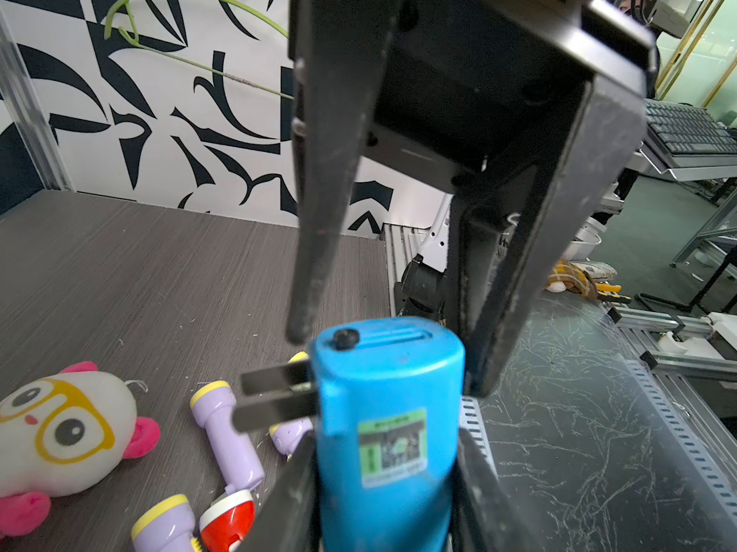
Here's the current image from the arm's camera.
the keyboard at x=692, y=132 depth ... 54.2 centimeters
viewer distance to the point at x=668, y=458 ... 47.9 centimeters
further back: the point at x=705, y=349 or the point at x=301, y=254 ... the point at x=705, y=349
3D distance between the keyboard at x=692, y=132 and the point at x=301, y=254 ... 79.2 centimeters
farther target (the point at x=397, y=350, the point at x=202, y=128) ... the point at x=202, y=128
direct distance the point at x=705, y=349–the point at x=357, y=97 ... 96.6 centimeters
